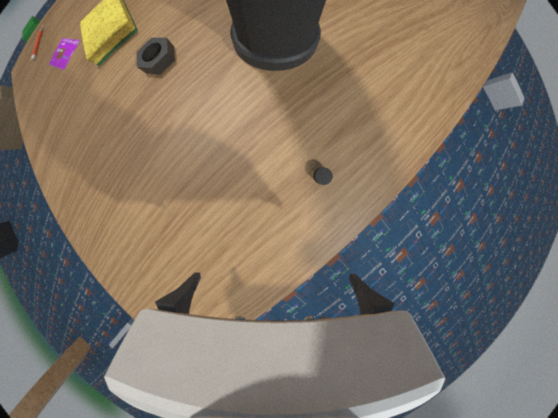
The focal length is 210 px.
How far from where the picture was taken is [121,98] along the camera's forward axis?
0.574ft

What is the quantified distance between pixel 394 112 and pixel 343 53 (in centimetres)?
8.4

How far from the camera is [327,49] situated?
174mm

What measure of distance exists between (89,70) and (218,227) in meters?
0.29

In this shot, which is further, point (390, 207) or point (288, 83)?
point (390, 207)

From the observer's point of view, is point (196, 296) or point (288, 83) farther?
point (196, 296)

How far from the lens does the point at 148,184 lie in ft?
0.64

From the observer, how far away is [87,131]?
17.9 centimetres

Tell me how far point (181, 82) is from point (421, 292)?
1.84m

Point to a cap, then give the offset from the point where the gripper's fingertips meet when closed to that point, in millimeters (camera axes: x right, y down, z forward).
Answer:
[322, 176], offset (42, -78, 44)

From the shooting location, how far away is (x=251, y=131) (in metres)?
0.19

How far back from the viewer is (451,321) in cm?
139.9

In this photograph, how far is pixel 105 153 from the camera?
186 mm

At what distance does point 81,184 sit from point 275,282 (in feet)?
0.91

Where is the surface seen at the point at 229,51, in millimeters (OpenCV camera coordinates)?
(-52, -163, 172)

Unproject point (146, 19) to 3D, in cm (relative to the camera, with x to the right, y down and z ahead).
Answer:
(-17.2, -24.5, 15.5)

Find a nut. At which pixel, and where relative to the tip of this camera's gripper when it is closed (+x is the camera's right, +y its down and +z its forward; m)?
(151, 52), offset (-0.139, -0.224, 0.017)

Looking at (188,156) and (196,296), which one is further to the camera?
(196,296)

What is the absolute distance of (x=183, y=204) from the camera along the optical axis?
199 mm
